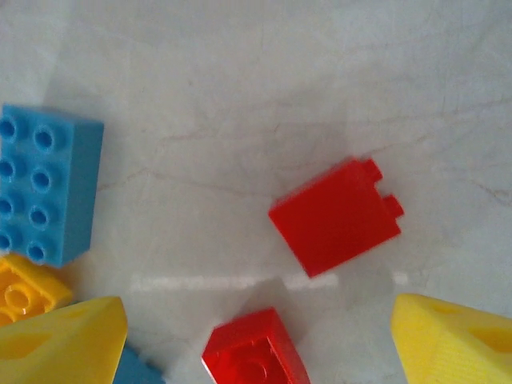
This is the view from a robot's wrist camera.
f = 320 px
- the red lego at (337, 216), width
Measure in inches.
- 1.5 inches
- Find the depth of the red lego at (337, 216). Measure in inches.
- 4.5 inches
